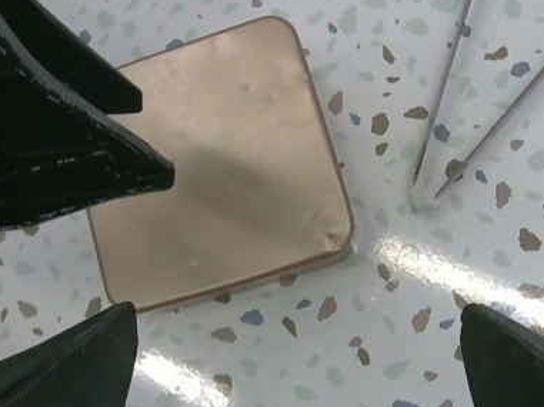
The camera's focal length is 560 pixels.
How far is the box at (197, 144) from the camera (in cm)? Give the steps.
Actual size ≈ 18.1 cm
Endpoints: (170, 51), (239, 286)
Apparent size = √((239 − 170)² + (286 − 51)²) = 245 px
Distance from the camera = focal length × actual size ÷ apparent size = 560 × 18.1 ÷ 245 = 41.4 cm
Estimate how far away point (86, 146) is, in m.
0.23
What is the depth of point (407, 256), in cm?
43.6
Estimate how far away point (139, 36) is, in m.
0.50
